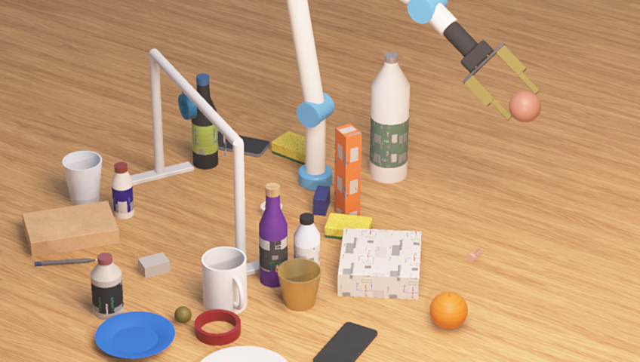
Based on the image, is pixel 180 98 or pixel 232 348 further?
pixel 180 98

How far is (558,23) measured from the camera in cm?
475.5

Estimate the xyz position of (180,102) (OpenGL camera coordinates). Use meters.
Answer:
(-0.306, 0.171, -3.798)

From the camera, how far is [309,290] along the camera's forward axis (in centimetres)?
354.7

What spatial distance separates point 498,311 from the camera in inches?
141.07

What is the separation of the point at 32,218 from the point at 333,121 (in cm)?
84.4

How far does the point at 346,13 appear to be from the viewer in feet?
15.771

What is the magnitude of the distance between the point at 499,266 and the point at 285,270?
474 millimetres

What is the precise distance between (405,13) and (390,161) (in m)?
0.917

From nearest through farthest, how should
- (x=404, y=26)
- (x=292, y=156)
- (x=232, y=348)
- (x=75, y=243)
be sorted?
(x=232, y=348)
(x=75, y=243)
(x=292, y=156)
(x=404, y=26)

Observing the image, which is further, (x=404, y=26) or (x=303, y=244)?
(x=404, y=26)

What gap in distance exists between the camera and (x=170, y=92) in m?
4.402

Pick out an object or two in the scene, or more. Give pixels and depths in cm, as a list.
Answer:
- bottle (204, 130): 401.8 cm

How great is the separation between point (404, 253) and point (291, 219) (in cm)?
33.0

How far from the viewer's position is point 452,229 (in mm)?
3851

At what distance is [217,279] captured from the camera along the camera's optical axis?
3.518 m

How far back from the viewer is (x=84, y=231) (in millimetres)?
3771

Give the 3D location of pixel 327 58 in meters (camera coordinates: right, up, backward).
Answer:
(0.021, 0.323, -4.569)
